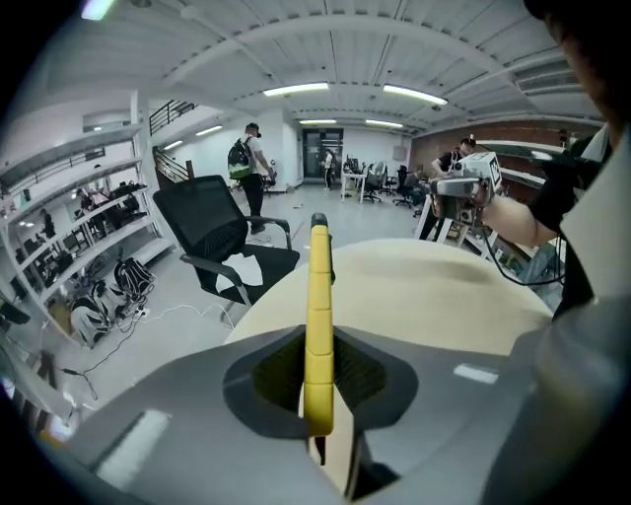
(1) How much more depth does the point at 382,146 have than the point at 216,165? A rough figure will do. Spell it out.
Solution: Three feet
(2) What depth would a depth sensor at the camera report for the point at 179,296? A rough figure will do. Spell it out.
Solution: Four feet
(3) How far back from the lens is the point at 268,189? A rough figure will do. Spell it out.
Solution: Sixteen feet
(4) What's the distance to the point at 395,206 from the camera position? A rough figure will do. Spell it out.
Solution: Thirteen feet
